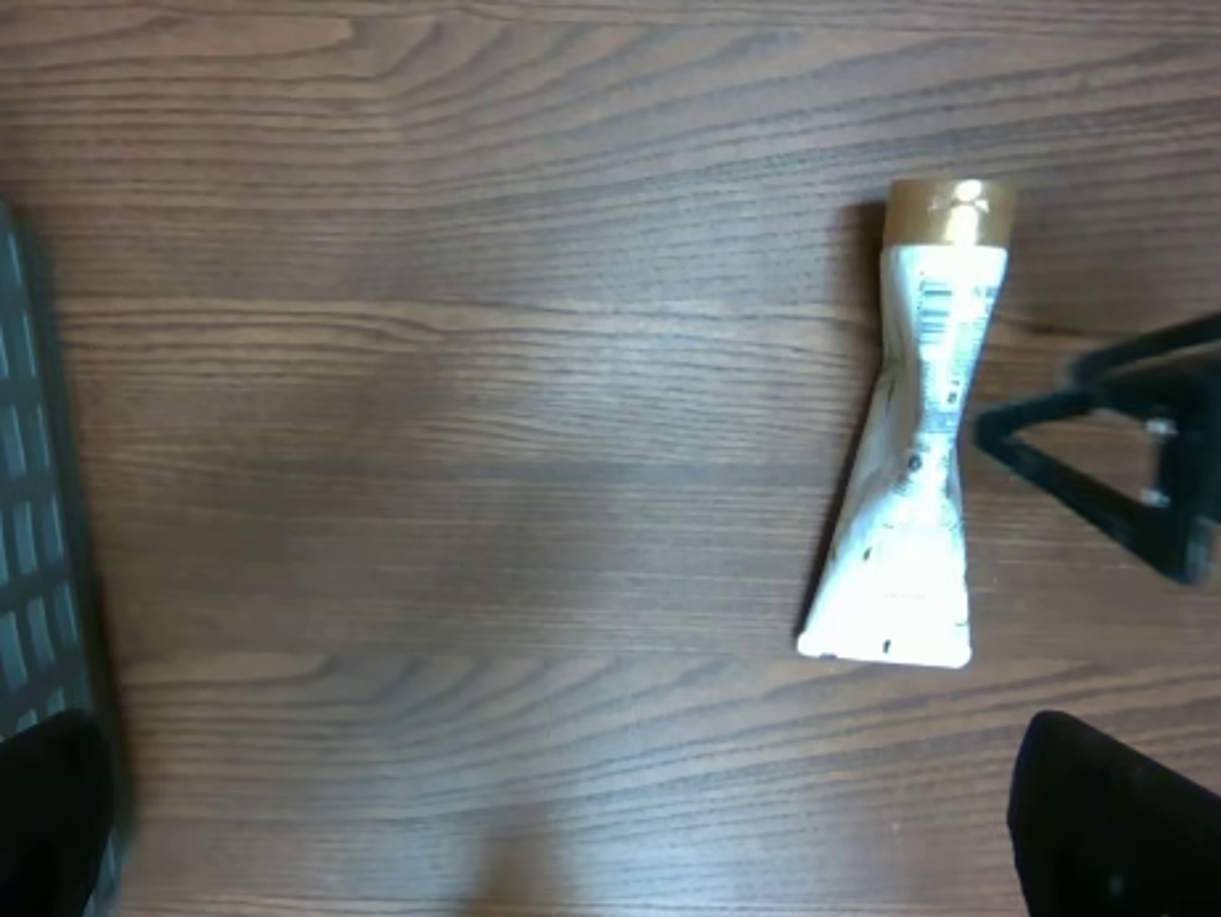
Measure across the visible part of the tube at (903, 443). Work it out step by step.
Physical size ≈ 20.5 cm
Opposite edges: (883, 663), (929, 181)
Size in pixels = sqrt((929 - 883)^2 + (663 - 181)^2) = 484 px
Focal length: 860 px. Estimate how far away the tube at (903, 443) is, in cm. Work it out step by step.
Distance = focal length * physical size / size in pixels = 860 * 20.5 / 484 = 36.4 cm
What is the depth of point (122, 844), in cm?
40.7
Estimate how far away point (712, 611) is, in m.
0.40
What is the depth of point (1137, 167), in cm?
38.2
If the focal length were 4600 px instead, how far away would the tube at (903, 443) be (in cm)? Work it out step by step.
Distance = focal length * physical size / size in pixels = 4600 * 20.5 / 484 = 194.8 cm
